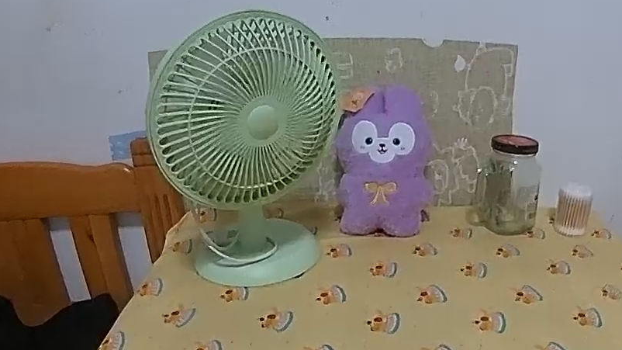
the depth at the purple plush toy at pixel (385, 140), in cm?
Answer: 67.8 centimeters.
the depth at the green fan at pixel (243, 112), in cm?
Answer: 44.8 centimeters.
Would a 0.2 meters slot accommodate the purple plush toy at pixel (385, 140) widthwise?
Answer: Yep.
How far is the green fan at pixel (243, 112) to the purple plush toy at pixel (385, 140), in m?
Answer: 0.276 meters.
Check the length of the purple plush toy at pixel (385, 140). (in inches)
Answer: 8.7 inches.
